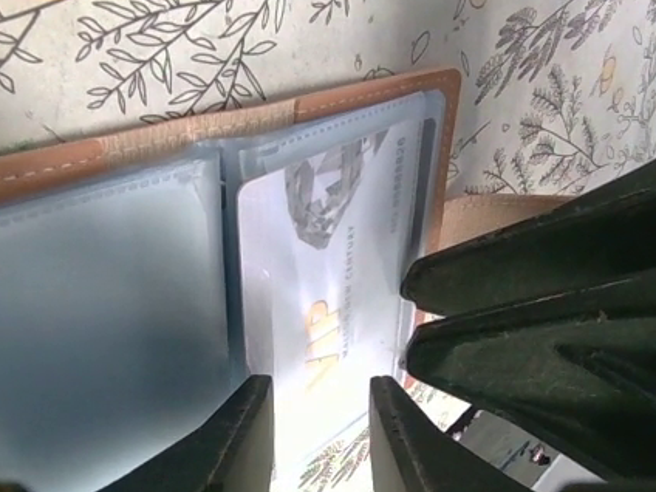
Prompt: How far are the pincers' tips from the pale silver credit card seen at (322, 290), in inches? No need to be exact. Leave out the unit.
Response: 1

